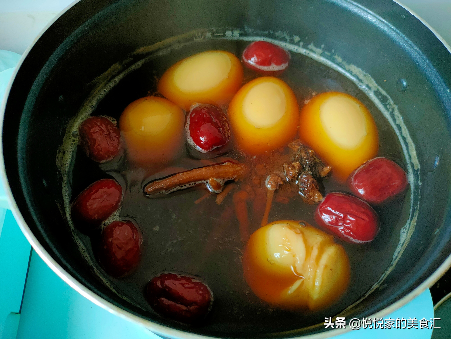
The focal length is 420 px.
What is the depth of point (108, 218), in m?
0.23
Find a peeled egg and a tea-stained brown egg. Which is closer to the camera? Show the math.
Peeled egg: at (296, 266), depth ≈ 21.1 cm
Tea-stained brown egg: at (339, 131), depth ≈ 24.3 cm
Comparison: 21.1 < 24.3
Answer: peeled egg
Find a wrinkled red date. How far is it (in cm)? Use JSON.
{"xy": [179, 297], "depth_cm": 20.3}
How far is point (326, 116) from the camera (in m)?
0.25
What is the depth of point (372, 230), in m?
0.23
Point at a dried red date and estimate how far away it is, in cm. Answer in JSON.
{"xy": [347, 218], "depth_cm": 22.4}
